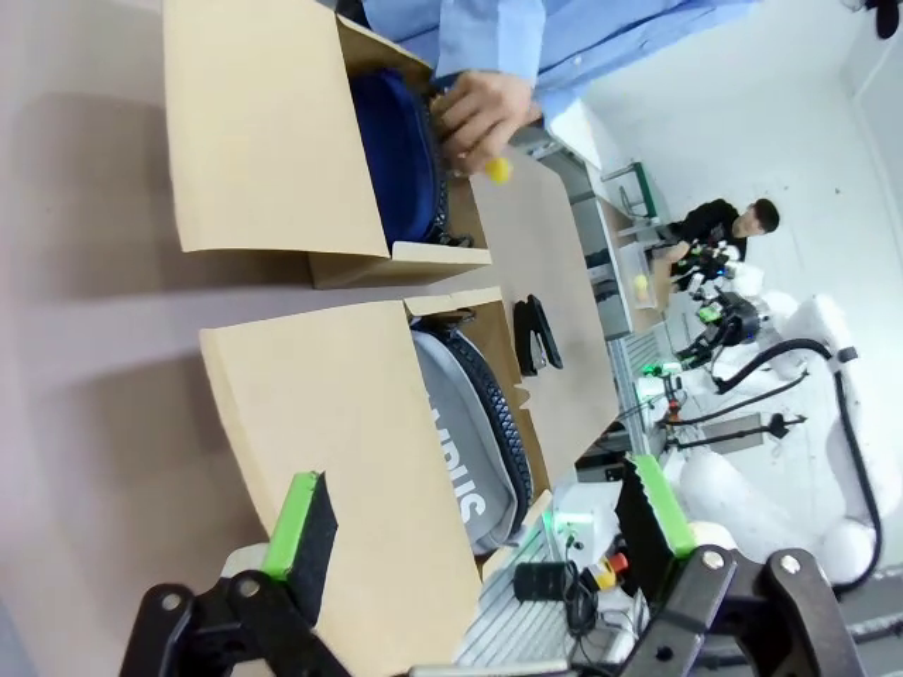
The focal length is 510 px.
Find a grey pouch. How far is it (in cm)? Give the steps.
Position in the image: (471, 437)
Opposite edges: (447, 326), (509, 540)
Span in pixels = sqrt((509 - 447)**2 + (540 - 326)**2) = 223 px
Actual span ~ 19.6 cm
Distance from the camera = focal length * actual span / span in pixels = 510 * 19.6 / 223 = 44.8 cm
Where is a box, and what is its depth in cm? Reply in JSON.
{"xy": [270, 127], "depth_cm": 28.8}
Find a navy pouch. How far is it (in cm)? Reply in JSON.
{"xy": [404, 157], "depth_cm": 45.1}
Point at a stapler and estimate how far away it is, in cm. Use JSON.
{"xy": [535, 333], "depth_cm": 77.7}
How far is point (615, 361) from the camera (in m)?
2.158
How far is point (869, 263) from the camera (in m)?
2.337
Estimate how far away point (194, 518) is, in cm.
29.4
